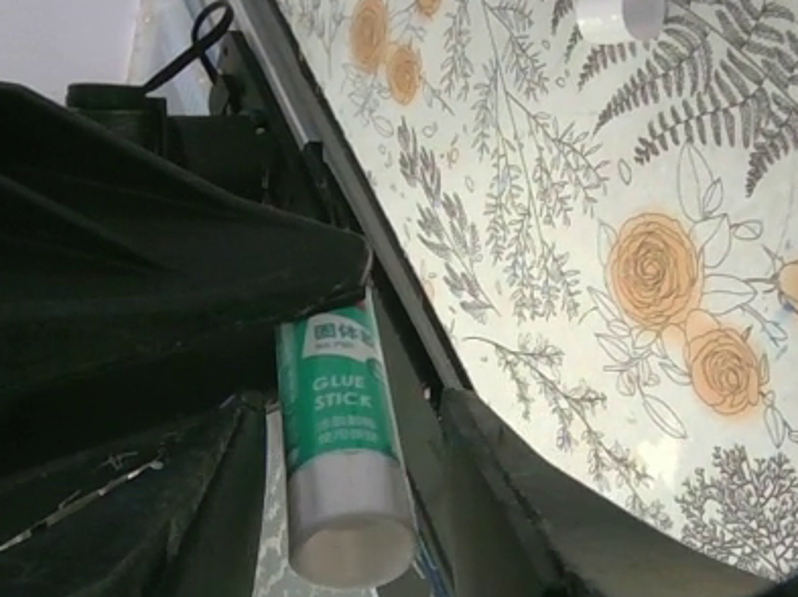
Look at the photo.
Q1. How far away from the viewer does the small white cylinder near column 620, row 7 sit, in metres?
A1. The camera is 0.270 metres from the small white cylinder near column 620, row 7.

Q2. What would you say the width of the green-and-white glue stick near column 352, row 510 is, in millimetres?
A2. Approximately 17 millimetres.

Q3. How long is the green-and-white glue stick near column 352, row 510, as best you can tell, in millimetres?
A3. Probably 48 millimetres.

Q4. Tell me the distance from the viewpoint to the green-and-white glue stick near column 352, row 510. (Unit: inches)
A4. 5.0 inches from the camera.

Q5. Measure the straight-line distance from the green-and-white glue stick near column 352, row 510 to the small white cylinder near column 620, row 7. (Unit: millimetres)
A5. approx 205 millimetres

